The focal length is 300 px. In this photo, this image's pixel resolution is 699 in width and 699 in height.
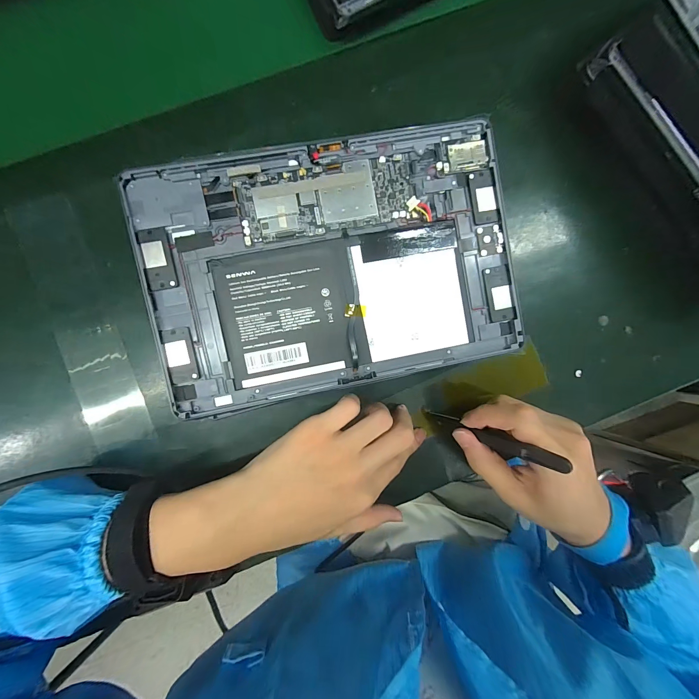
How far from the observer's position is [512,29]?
272 mm

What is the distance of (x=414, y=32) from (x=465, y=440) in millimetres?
361

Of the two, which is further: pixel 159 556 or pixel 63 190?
pixel 63 190

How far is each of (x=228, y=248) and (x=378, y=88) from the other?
0.200m

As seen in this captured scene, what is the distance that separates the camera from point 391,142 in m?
0.213

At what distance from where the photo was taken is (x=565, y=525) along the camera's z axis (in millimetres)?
215

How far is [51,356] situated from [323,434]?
0.241 meters

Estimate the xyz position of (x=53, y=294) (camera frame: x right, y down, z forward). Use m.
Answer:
(-0.246, -0.046, 0.253)

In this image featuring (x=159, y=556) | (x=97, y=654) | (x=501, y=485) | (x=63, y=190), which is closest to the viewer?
(x=159, y=556)

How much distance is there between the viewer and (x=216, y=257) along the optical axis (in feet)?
0.681

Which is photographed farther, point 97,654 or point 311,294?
point 97,654

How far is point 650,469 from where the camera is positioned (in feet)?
2.575

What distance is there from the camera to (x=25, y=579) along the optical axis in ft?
0.564

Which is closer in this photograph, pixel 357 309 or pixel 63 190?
pixel 357 309

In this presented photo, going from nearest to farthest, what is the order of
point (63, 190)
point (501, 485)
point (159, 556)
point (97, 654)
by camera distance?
1. point (159, 556)
2. point (501, 485)
3. point (63, 190)
4. point (97, 654)

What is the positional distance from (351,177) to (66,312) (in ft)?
0.841

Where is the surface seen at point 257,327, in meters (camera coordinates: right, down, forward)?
(-0.064, -0.015, 0.211)

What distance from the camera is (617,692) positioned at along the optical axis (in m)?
0.171

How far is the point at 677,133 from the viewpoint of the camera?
0.225m

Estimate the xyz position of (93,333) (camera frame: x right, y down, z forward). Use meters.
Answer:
(-0.218, -0.013, 0.258)

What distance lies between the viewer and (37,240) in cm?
25.3

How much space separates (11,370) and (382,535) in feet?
1.247

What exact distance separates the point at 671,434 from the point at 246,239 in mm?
1293
